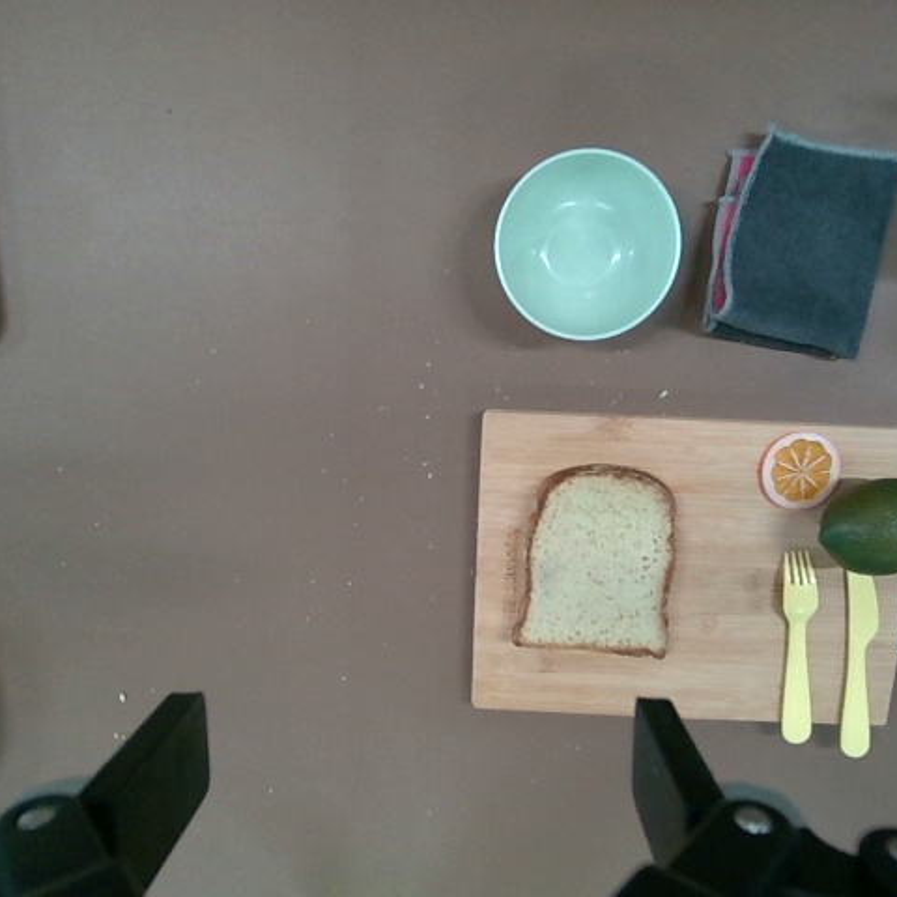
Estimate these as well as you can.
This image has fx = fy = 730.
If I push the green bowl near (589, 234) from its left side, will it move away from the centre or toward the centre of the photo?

away from the centre

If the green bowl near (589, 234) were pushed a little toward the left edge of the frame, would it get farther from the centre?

no

